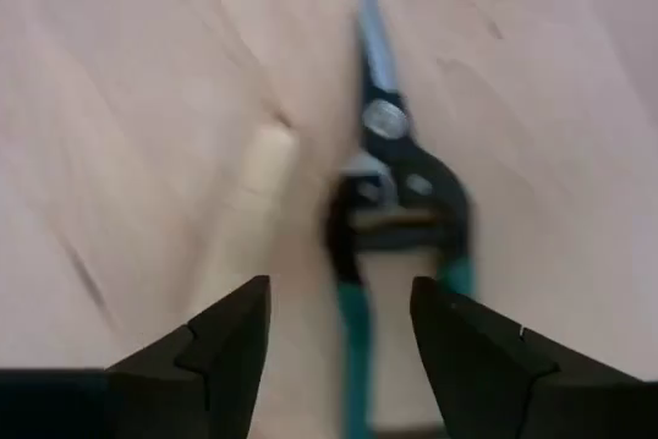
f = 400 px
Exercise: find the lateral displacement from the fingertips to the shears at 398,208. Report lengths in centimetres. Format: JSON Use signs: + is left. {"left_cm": -2.0}
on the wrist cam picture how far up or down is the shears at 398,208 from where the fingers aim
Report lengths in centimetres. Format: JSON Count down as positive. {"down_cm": -1.7}
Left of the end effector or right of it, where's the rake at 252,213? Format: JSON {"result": "left"}
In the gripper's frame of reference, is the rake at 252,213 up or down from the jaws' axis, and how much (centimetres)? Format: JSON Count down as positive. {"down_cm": -1.3}
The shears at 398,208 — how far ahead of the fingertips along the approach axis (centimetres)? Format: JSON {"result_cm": 2.4}
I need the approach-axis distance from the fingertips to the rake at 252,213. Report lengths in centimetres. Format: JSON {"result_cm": 3.0}
